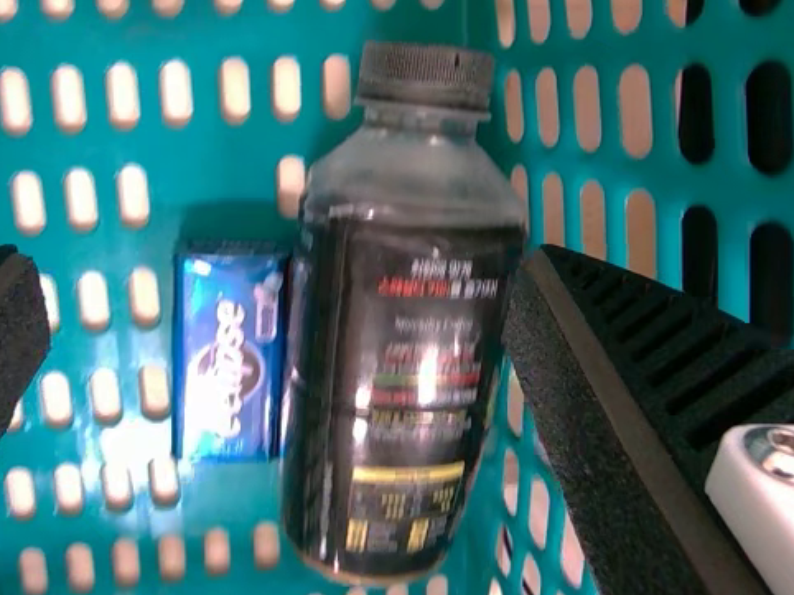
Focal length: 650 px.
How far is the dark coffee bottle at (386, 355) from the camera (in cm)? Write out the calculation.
Physical size ≈ 16.2 cm
Opposite edges: (343, 581), (446, 47)
Size in the image = √((446 − 343)² + (581 − 47)²) = 544 px
Depth = focal length × physical size ÷ size in the image = 650 × 16.2 ÷ 544 = 19.4 cm
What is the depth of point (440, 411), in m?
0.18
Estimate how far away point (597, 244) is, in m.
0.18
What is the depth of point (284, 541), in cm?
26.1
